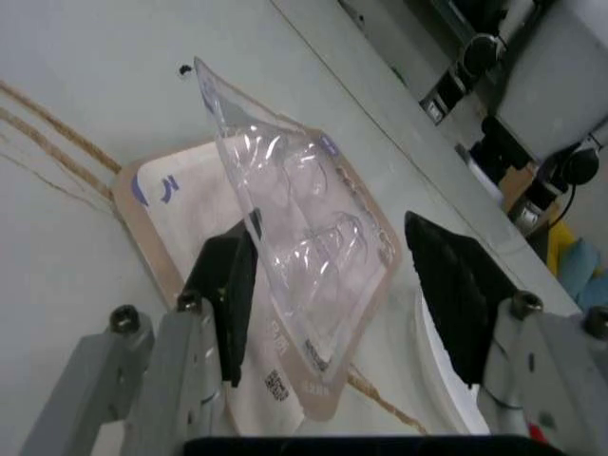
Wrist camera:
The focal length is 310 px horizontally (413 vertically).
Which of the spot at pixel (544,85) and the spot at pixel (408,47) is at the front, depth-wise?
The spot at pixel (544,85)

is the spot at pixel (341,42) further away than 78 centimetres from cam
(yes/no)
No

What's the spatial distance between the spot at pixel (462,119) and the spot at pixel (85,24) (centimetres)? Round it. Say it as you would aloud.
Two hundred twenty-four centimetres

